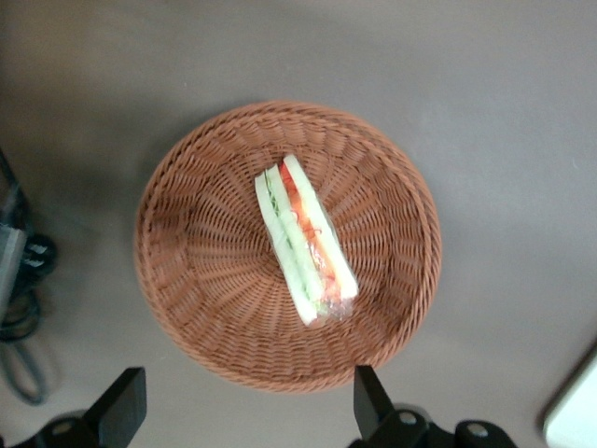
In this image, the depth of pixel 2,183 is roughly 386mm.
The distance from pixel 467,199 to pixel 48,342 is 518mm.
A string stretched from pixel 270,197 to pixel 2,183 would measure 299mm.
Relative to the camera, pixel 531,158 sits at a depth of 367mm.
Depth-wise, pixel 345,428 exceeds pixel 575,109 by 109mm.
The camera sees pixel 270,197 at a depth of 327mm.
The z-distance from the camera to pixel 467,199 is 380mm.
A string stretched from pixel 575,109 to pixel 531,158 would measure 58mm.
